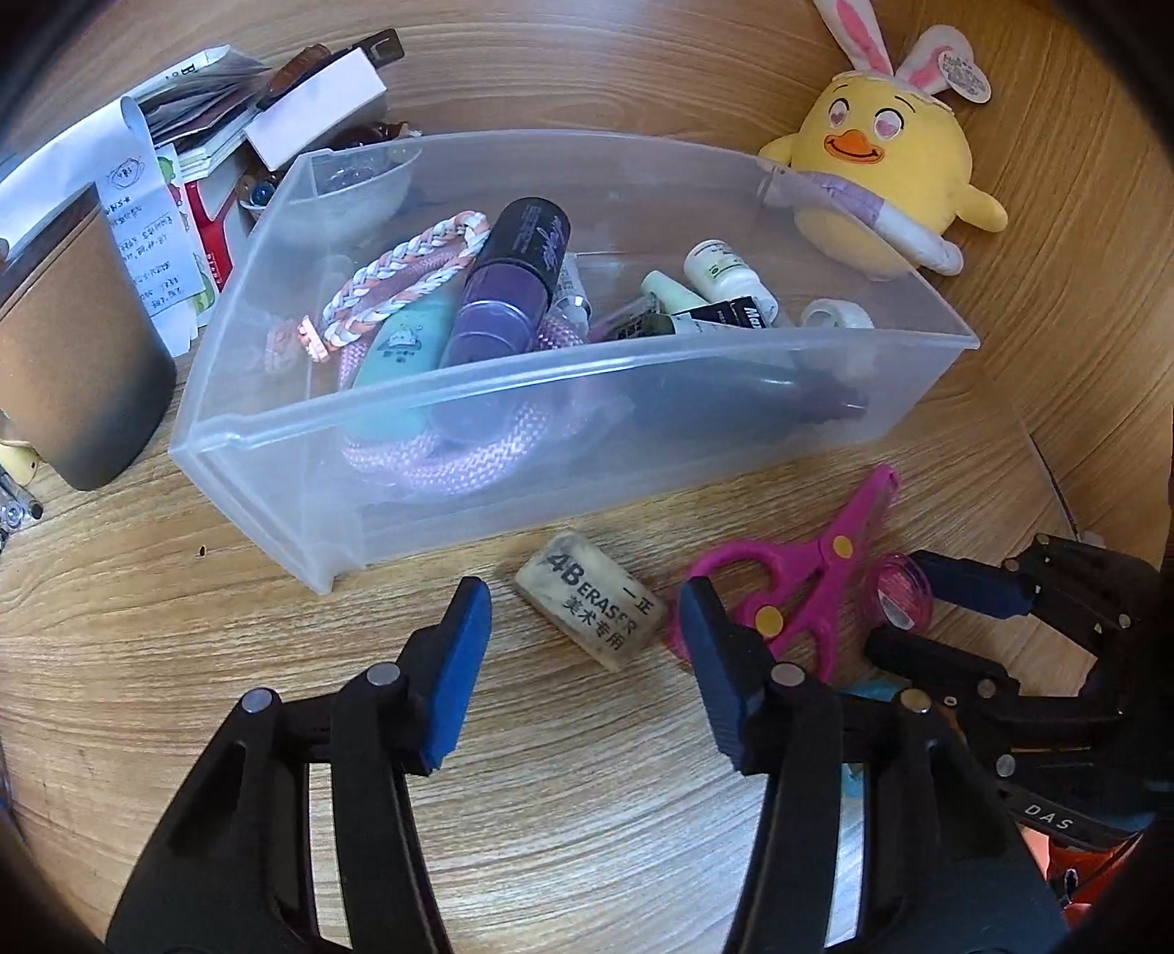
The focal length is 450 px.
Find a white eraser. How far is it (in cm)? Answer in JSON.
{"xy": [591, 611], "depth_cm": 12.3}
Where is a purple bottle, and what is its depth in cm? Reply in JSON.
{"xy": [507, 287], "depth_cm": 10.6}
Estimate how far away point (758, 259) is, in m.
0.247
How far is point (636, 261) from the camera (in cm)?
23.3
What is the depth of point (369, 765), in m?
0.052
